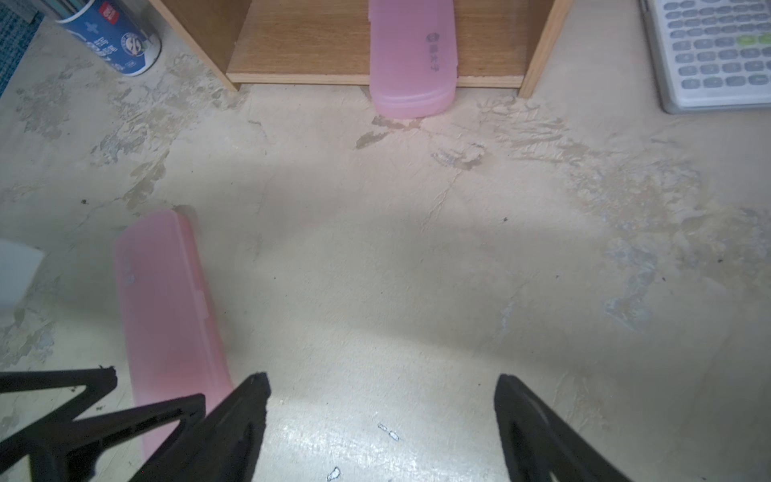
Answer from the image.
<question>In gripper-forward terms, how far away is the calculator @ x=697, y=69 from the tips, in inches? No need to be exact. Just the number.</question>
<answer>7</answer>
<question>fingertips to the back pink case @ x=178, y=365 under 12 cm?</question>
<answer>Nope</answer>
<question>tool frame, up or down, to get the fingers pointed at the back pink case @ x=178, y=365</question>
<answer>down</answer>
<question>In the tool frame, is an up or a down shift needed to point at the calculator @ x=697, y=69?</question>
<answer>up</answer>
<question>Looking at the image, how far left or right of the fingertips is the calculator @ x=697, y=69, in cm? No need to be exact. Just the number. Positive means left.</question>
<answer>-25</answer>
